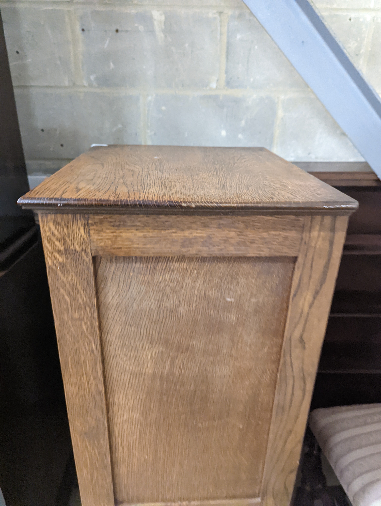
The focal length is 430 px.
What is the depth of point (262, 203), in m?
0.795
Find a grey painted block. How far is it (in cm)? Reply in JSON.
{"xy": [150, 48], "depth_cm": 128.1}
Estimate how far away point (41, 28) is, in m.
1.253
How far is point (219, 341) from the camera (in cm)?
92.8
